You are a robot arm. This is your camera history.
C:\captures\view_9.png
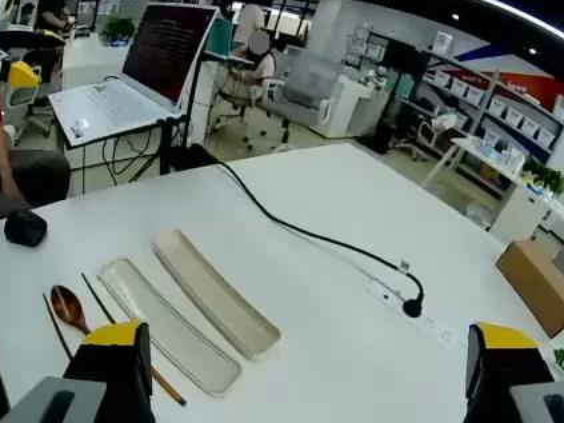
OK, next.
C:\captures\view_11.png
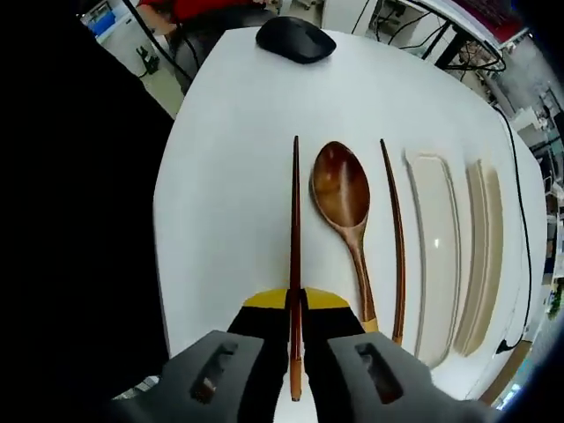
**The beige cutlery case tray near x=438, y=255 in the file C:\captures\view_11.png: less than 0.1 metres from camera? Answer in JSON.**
{"answer": false}

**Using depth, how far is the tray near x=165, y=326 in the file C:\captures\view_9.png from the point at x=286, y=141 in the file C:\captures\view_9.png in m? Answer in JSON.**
{"answer_m": 2.49}

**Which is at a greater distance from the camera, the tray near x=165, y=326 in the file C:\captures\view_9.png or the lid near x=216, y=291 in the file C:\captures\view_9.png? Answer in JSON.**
{"answer": "lid"}

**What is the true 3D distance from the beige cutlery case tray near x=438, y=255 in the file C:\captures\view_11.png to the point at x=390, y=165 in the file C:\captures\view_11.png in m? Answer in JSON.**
{"answer_m": 0.09}

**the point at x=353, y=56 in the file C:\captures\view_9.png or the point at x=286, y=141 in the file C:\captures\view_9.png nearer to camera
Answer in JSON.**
{"answer": "point at x=286, y=141 in the file C:\\captures\\view_9.png"}

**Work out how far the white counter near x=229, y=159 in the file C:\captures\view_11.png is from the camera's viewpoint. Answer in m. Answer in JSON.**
{"answer_m": 0.14}

